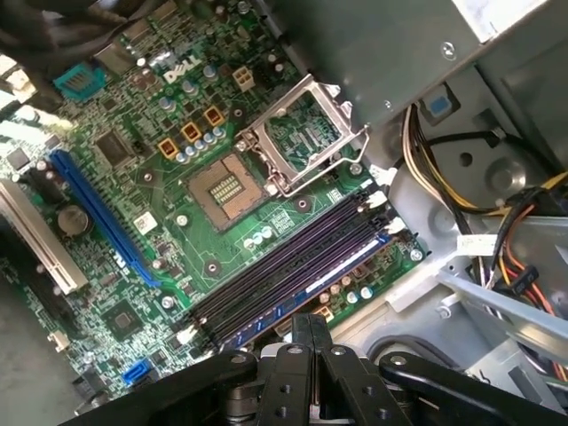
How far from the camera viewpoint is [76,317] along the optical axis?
0.239 meters

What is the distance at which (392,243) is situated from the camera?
0.240 meters

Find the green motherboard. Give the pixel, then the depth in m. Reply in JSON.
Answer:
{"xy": [133, 133], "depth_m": 0.234}

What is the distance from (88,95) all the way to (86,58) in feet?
0.174

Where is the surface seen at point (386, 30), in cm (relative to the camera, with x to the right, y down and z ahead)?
(3.8, -7.1, 13.2)

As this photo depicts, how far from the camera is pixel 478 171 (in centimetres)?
24.8

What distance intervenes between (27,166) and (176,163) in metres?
0.101

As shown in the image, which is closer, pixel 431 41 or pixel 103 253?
pixel 431 41

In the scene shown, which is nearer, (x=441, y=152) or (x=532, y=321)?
(x=532, y=321)

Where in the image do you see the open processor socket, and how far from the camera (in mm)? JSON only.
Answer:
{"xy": [225, 186], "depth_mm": 236}

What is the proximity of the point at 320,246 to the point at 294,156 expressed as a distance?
0.063m

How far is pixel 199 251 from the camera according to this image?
0.780 feet

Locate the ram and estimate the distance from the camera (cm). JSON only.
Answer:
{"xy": [292, 300], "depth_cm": 22.3}

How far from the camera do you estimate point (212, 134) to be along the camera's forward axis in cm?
23.3

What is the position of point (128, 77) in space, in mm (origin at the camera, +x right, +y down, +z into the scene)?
(-105, -93, 233)

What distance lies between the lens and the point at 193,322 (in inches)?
8.85

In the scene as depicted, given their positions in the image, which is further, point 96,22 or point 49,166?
point 49,166

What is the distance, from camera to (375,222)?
225 millimetres

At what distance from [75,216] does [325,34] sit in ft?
0.632

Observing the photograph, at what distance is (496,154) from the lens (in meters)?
0.248
